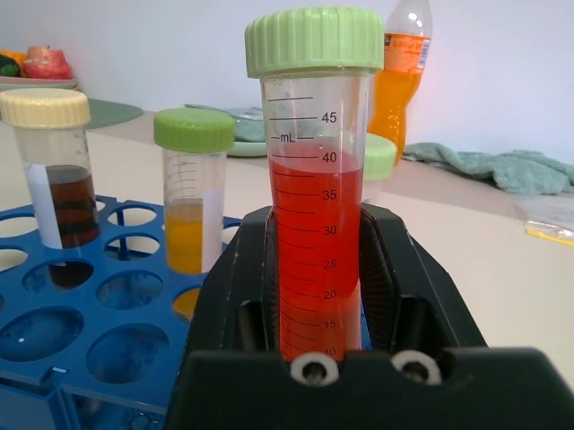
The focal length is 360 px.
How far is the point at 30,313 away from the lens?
0.142 m

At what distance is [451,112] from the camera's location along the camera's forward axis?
0.554m

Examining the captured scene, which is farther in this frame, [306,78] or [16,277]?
[16,277]

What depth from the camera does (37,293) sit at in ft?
0.494

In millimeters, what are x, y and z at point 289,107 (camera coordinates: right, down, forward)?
(1, -25, 83)

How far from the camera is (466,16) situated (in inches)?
19.70

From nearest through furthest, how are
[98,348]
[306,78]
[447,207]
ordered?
1. [306,78]
2. [98,348]
3. [447,207]

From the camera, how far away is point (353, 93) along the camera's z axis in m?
0.081

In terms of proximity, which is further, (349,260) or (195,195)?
(195,195)

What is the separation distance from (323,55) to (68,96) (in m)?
0.135

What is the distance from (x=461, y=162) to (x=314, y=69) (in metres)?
0.516

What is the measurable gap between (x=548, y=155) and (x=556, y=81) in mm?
108

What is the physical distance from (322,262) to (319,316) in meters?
0.018

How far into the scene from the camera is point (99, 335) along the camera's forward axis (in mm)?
134

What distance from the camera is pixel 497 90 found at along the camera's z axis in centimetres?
52.9

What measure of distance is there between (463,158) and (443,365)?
54.0 centimetres

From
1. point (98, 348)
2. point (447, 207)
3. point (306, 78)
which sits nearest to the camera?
point (306, 78)

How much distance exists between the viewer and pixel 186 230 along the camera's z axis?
16.6cm

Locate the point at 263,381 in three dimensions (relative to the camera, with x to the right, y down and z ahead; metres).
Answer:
(-0.003, 0.026, 0.055)

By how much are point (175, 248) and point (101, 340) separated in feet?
0.168

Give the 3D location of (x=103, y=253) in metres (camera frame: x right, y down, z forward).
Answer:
(-0.094, 0.020, 0.182)

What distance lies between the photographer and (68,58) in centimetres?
70.0
